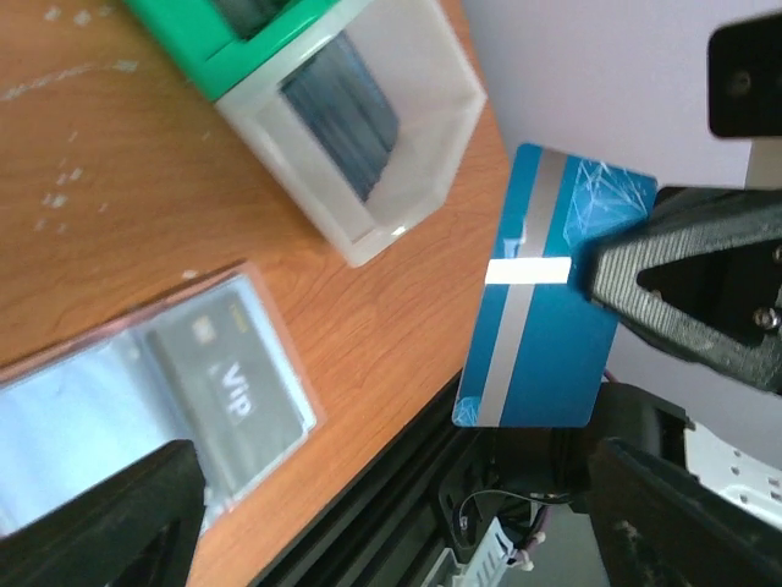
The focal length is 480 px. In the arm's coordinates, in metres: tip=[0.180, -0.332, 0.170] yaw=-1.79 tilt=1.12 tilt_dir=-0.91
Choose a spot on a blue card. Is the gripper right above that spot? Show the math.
Blue card: at (550, 295)
Where the gripper would land: (393, 470)
Error right in the picture ≈ 0.060 m
Error up in the picture ≈ 0.050 m
Picture right, in the arm's axes = (cos(yaw), sin(yaw)) = (cos(-1.79), sin(-1.79)) = (-0.217, -0.976)
Picture up, in the arm's axes = (-sin(yaw), cos(yaw)) = (0.976, -0.217)
Move = error right * picture right + error up * picture up = 0.060 * (-0.217, -0.976) + 0.050 * (0.976, -0.217) = (0.036, -0.069) m
New position = tip + move = (0.180, -0.332) + (0.036, -0.069) = (0.216, -0.401) m
Length of the move = sqrt(0.036^2 + (-0.069)^2) = 0.078 m
Lined up (within 0.02 m)? 0.078 >= 0.02, so no
